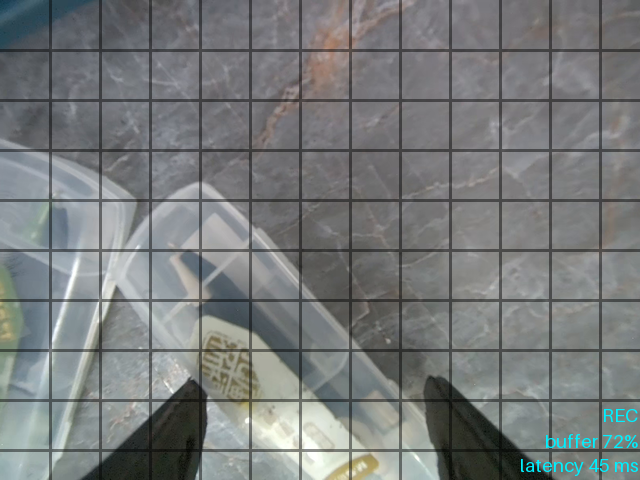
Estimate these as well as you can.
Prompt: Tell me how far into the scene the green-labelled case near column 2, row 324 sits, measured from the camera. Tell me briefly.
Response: Roughly 8.1 cm from the viewpoint.

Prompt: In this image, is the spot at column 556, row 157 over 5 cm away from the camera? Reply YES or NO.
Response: YES

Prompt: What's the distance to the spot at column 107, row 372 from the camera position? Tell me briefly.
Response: Maybe 10.6 cm.

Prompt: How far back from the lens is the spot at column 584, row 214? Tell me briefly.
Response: Roughly 8.6 cm from the viewpoint.

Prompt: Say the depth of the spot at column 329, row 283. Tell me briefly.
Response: Roughly 9.4 cm from the viewpoint.

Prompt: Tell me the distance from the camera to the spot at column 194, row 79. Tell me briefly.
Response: Around 7.9 cm.

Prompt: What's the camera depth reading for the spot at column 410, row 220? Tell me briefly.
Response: It's about 8.7 cm away.

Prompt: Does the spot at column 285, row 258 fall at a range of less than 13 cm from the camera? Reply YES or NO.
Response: YES

